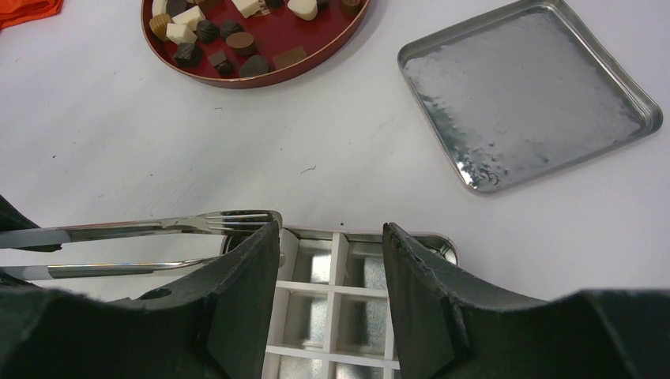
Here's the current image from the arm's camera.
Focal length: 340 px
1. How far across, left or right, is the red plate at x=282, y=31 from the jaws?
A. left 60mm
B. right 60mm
A
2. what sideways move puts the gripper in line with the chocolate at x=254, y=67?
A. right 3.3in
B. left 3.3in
B
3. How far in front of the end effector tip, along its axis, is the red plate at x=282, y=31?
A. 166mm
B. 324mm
B
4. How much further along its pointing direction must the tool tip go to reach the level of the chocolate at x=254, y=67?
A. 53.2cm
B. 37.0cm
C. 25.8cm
C
